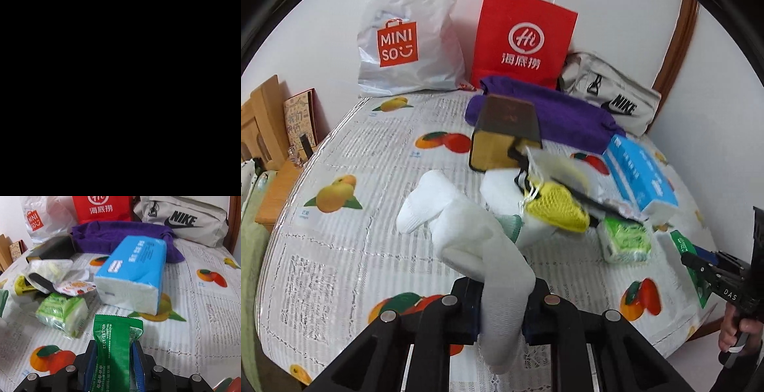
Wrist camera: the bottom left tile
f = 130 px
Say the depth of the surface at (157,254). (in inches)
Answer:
That's 7.7in.
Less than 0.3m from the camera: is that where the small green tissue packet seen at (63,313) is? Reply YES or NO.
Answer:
YES
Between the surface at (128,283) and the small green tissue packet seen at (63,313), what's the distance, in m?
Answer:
~0.092m
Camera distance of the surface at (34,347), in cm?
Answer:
Estimated at 15.4cm.
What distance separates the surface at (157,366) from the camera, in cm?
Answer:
It's about 7.3cm away.
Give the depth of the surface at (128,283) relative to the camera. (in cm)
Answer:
Estimated at 15.9cm.
